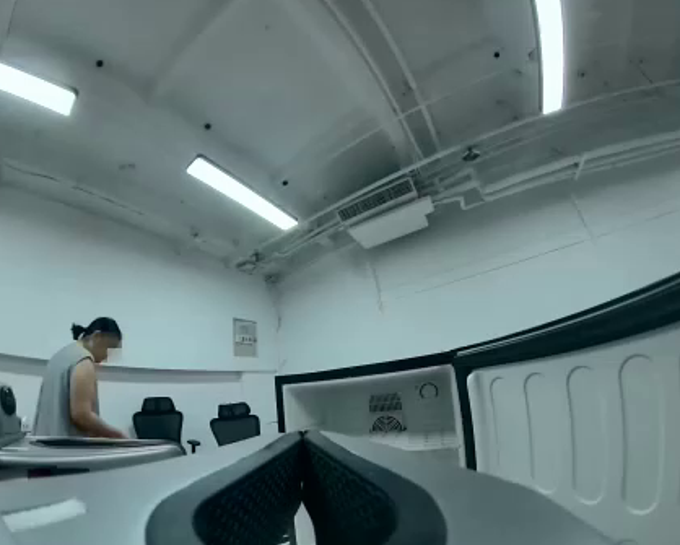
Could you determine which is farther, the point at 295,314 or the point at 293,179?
the point at 295,314

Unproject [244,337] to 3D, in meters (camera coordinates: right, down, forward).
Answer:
(-1.443, 0.968, 3.457)

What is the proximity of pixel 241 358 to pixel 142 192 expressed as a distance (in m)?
2.593

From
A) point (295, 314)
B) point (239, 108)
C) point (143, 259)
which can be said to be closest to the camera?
point (239, 108)

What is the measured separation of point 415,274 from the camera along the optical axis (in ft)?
10.092

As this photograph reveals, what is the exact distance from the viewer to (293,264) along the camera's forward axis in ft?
13.472

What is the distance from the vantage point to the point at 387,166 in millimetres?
2888

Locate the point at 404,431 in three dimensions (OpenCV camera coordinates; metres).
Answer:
(0.187, 0.425, 0.579)

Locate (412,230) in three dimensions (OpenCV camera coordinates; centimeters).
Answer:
(90.1, -53.6, 308.7)

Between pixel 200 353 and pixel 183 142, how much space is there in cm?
249.1

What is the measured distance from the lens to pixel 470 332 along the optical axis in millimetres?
2561

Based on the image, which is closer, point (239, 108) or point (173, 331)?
point (239, 108)

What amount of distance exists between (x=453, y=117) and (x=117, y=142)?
3.365 metres

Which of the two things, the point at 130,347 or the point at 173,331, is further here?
the point at 173,331

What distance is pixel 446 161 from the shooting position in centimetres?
268.2

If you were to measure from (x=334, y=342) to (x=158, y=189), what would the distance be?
3008 millimetres

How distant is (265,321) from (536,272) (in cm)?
380.3

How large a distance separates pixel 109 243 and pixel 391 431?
3.431 meters

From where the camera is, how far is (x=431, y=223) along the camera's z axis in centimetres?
314.2

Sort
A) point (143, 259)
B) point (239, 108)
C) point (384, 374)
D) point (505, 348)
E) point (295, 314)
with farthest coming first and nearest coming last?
point (295, 314) → point (143, 259) → point (239, 108) → point (384, 374) → point (505, 348)

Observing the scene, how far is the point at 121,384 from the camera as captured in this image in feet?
6.081

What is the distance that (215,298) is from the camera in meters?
3.274

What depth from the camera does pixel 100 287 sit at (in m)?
2.003
